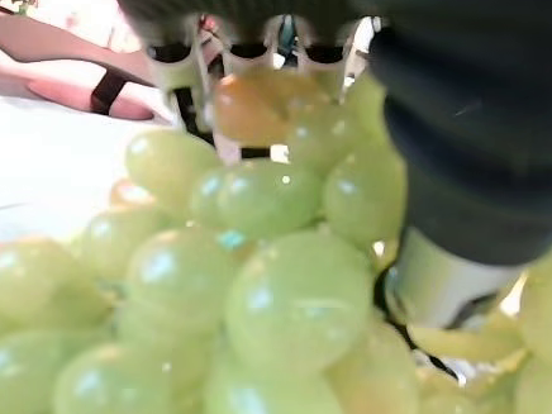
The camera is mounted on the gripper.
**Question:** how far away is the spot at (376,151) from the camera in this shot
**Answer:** roughly 10.0 centimeters

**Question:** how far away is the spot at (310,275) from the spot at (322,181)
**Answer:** roughly 3.5 centimeters

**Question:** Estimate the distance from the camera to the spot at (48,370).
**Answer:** roughly 8.5 centimeters

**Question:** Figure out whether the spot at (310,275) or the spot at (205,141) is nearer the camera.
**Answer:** the spot at (310,275)

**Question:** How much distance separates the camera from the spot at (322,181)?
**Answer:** roughly 10.5 centimeters

